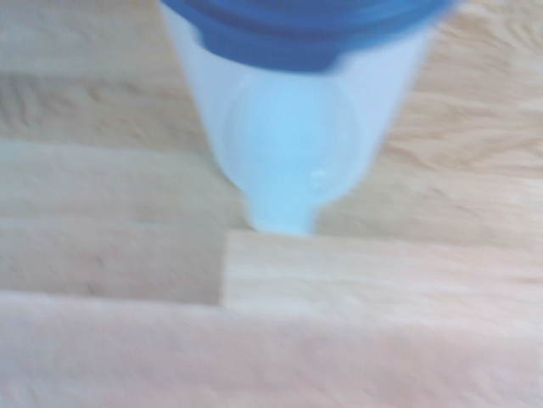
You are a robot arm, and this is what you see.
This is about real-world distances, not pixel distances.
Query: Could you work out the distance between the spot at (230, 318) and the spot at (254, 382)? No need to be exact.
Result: Around 40 mm, point to point.
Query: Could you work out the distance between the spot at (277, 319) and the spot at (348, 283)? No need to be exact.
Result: Around 50 mm, point to point.
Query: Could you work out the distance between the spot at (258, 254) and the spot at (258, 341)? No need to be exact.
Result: Around 54 mm, point to point.
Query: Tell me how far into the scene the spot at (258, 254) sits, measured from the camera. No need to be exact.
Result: 335 mm, roughly.
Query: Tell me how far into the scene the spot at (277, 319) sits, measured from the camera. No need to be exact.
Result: Roughly 318 mm from the viewpoint.
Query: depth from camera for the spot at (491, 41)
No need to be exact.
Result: Its depth is about 364 mm.
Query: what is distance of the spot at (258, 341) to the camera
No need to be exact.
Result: It's 319 mm away.
